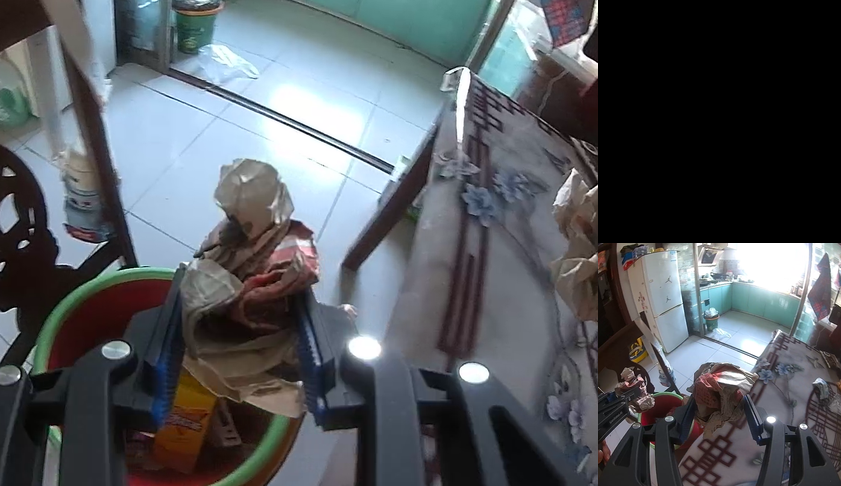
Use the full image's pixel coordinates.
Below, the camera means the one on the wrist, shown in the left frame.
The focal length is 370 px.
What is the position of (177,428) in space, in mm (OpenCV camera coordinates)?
(-125, 212, 364)

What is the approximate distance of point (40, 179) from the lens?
1073 mm

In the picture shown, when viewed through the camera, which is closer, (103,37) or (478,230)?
(478,230)

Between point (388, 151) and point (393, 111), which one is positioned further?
point (393, 111)

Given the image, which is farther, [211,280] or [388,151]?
[388,151]

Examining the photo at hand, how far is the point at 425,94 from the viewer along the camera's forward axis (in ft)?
6.60

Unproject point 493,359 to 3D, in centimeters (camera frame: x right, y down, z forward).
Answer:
(19.4, 12.1, 31.9)

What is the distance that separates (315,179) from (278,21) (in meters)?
1.36

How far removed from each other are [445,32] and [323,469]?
258.5 cm

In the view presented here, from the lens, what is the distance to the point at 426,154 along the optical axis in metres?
0.79

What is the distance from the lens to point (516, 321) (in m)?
0.35

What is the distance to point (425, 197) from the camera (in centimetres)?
46.6

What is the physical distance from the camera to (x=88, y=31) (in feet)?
0.95

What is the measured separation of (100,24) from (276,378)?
5.395ft

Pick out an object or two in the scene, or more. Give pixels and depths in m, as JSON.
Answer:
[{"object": "orange box", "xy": [187, 417], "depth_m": 0.361}]

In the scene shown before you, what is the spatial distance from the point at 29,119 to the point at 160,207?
76.1cm

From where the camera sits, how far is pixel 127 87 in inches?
55.90

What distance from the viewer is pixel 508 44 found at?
3.143 feet
